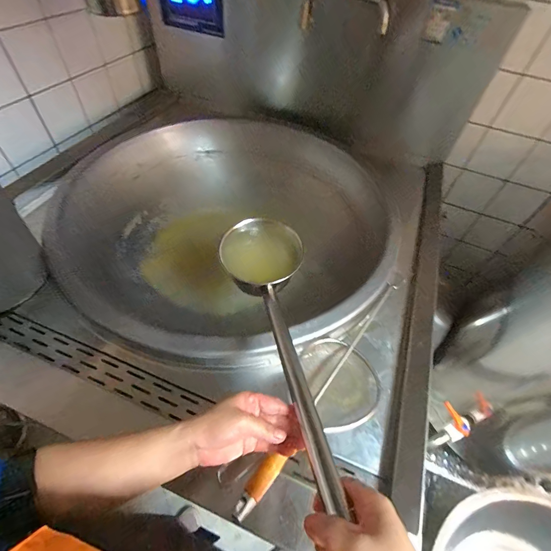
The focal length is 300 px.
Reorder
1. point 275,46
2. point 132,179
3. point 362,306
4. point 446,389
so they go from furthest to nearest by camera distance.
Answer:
1. point 275,46
2. point 446,389
3. point 132,179
4. point 362,306

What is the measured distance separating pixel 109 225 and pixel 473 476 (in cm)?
150.3

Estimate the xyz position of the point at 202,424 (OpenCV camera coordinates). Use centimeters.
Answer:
(-7.7, 15.8, 32.0)

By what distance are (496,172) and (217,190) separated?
973mm

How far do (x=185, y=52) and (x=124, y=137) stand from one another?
49.3 centimetres

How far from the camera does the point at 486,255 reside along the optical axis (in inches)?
48.33

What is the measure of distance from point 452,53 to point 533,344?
0.835m

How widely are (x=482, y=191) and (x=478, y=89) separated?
1.261ft

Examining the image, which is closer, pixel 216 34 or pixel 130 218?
pixel 130 218

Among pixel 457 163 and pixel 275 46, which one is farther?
pixel 275 46

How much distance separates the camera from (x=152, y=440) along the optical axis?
1.013 feet

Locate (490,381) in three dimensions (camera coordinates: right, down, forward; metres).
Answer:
(0.700, 0.346, 0.985)

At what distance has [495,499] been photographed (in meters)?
0.926

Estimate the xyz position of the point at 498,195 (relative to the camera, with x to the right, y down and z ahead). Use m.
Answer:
(0.803, -0.289, 1.093)

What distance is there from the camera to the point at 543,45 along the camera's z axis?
2.569 feet

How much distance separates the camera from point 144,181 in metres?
0.937

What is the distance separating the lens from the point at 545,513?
0.937 m

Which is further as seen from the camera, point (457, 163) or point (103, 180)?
point (457, 163)

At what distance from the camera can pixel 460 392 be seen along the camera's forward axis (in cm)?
107.7

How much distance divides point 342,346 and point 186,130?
85.3 cm

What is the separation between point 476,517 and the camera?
0.995m

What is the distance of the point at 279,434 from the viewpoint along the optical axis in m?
0.337

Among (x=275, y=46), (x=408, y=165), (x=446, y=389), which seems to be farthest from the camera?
(x=275, y=46)
